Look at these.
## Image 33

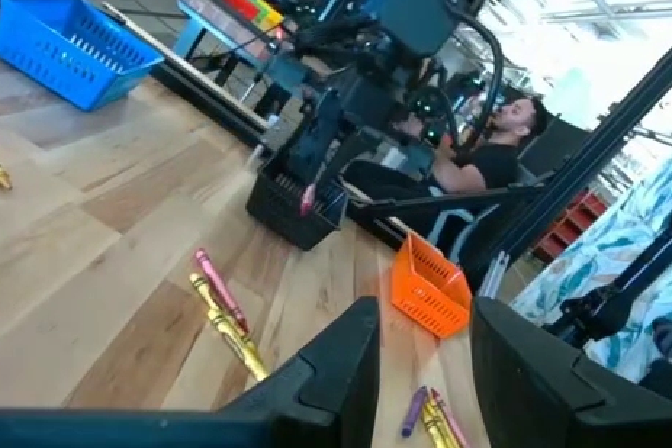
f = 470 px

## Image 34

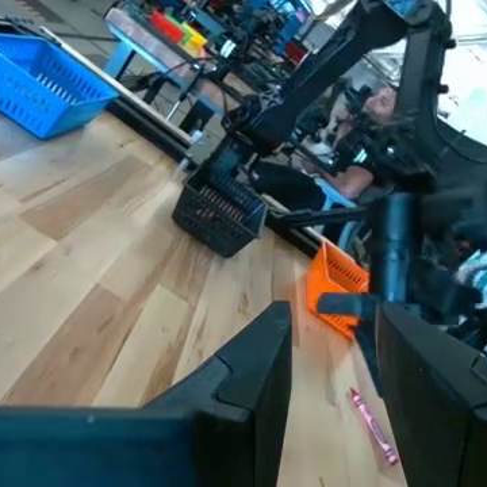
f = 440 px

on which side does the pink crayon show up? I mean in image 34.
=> Right
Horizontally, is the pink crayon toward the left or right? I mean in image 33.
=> Left
